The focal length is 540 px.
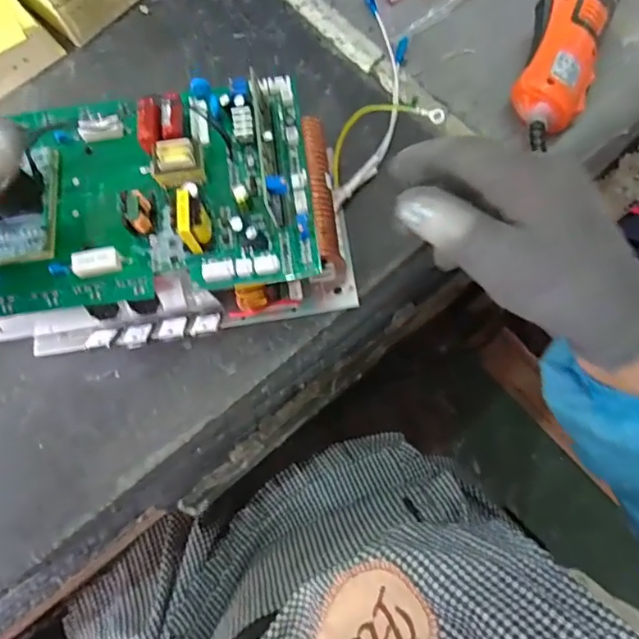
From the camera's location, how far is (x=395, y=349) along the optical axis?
116.4cm

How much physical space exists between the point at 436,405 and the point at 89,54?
37.00 inches

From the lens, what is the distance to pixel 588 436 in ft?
1.04

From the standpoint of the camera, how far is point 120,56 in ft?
1.45

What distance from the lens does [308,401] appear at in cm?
38.4

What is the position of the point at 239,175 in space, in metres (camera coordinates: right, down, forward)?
(-0.045, -0.083, 0.299)

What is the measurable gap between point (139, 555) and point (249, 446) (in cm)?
18.8

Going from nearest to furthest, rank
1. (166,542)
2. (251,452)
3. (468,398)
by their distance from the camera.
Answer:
(251,452) < (166,542) < (468,398)

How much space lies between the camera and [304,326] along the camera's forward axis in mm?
375

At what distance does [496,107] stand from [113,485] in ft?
1.26

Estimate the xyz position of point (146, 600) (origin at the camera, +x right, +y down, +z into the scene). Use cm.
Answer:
(-13.9, 22.3, 46.3)

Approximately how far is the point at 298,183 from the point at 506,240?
0.12m

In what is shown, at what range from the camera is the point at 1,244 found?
29.0 cm

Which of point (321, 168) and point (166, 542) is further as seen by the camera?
point (166, 542)

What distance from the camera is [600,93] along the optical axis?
1.325 ft

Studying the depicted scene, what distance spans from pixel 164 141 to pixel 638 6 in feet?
1.32

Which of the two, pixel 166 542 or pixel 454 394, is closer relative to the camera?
pixel 166 542

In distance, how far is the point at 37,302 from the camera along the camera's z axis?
0.29 meters

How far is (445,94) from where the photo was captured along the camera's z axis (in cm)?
40.9

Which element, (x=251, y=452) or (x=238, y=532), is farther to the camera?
(x=238, y=532)

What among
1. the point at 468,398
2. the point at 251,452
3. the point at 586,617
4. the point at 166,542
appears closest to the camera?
the point at 586,617

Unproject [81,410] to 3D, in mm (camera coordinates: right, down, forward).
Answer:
(-159, 59, 372)

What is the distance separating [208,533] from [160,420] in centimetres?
16.3
